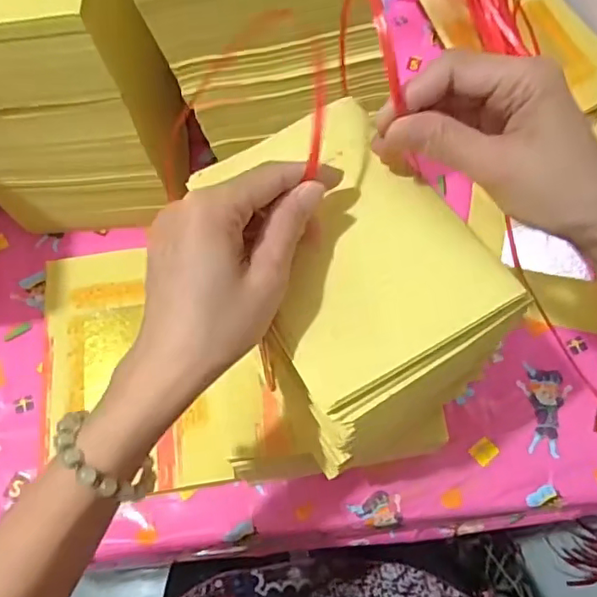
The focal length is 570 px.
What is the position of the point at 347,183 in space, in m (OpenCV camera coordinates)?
(0.028, -0.066, 0.326)

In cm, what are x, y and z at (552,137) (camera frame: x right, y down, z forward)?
(11.6, -7.4, 26.0)

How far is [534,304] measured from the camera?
53.0 cm

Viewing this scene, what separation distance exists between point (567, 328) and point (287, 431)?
284mm

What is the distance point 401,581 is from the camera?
1.942ft

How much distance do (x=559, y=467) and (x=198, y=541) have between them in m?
0.306

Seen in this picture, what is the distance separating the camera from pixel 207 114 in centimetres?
45.7

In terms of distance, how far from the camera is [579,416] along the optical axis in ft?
1.611

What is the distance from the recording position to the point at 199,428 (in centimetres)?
48.6

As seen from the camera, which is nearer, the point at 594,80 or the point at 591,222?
the point at 591,222

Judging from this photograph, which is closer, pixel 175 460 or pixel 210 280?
pixel 210 280

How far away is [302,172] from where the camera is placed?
0.284 metres

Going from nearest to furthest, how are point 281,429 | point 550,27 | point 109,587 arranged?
point 281,429, point 550,27, point 109,587

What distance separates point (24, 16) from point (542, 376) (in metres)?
0.494

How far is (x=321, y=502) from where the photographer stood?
0.468 meters

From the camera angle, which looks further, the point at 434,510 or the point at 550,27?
the point at 550,27

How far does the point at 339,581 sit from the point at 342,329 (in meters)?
0.416

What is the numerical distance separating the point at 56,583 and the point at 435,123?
282 millimetres

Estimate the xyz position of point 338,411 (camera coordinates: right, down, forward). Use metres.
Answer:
(0.020, 0.055, 0.280)

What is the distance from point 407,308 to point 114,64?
0.926 feet

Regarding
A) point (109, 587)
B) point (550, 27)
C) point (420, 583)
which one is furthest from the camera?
point (109, 587)

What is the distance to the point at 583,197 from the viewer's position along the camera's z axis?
26.2 centimetres

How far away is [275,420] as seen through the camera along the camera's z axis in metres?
0.417
